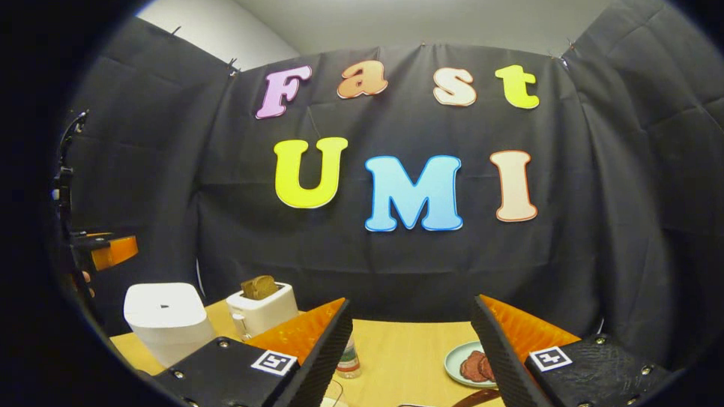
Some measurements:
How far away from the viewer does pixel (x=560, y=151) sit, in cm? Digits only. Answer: 68.5
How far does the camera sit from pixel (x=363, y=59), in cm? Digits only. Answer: 96.7
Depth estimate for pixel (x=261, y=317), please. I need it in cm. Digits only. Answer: 53.5
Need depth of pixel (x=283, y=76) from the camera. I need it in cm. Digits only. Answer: 105.1
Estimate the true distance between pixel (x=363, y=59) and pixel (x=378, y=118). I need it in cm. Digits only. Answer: 40.2
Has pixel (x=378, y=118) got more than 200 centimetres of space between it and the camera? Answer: No
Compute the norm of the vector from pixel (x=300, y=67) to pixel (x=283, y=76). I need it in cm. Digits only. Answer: 10.1
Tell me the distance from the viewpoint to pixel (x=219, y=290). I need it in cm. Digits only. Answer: 103.2
